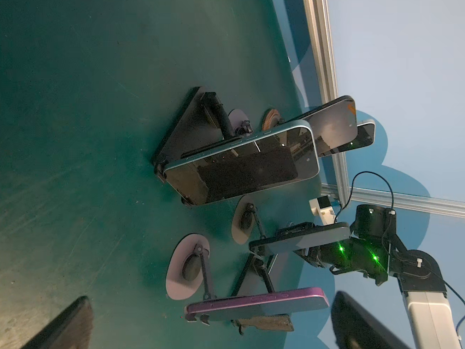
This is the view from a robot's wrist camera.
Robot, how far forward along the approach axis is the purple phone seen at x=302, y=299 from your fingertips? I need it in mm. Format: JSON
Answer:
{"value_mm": 87}
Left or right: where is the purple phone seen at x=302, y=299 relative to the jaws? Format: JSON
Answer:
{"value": "right"}
